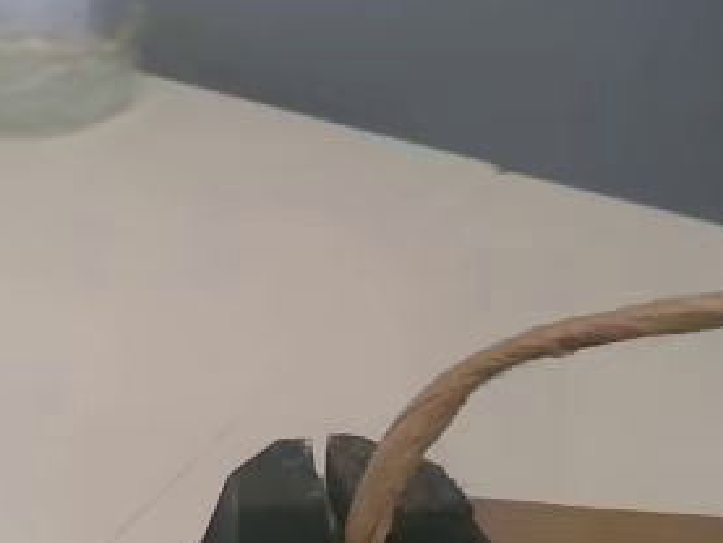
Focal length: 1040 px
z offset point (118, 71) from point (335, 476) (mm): 664
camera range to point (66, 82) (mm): 712
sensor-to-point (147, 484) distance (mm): 393
